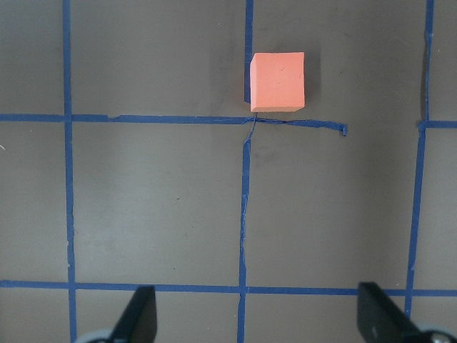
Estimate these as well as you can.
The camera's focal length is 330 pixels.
Prompt: How far in front of the end effector tip, along its axis, is the orange block?
Response: Approx. 241 millimetres

Prompt: How far to the side of the end effector does the orange block lie?
Response: Right by 40 millimetres

Prompt: Up-down offset from the TCP line to the orange block, per the wrist camera?
Response: Up by 149 millimetres

